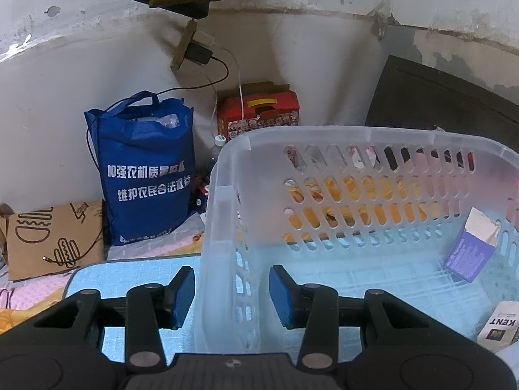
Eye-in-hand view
- If the blue bag located at (147, 161) were pushed sideways toward the image's nearest edge, would it go right or left?
a. right
b. left
- b.
- After exchanging the two side halves of this picture, would the left half contain the part of the translucent perforated plastic basket located at (363, 195)?
a. no
b. yes
- b.
